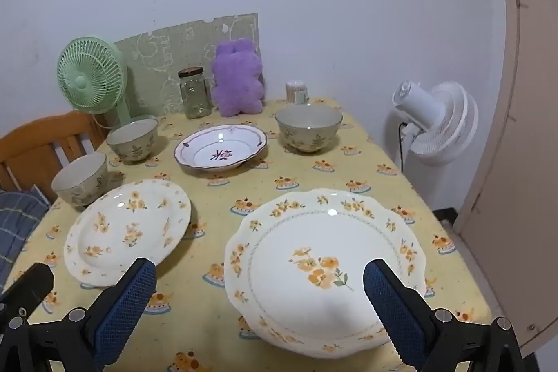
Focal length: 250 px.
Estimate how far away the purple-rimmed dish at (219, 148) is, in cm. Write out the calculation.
Real size ≈ 17.4 cm
Edge pixels: (174, 154), (266, 141)
Size in pixels = √((266 − 174)² + (154 − 141)²) = 93 px
Depth = focal length × real size / size in pixels = 250 × 17.4 / 93 = 46.8 cm
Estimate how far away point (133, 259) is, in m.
0.288
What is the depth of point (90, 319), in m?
0.060
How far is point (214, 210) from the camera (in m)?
0.365
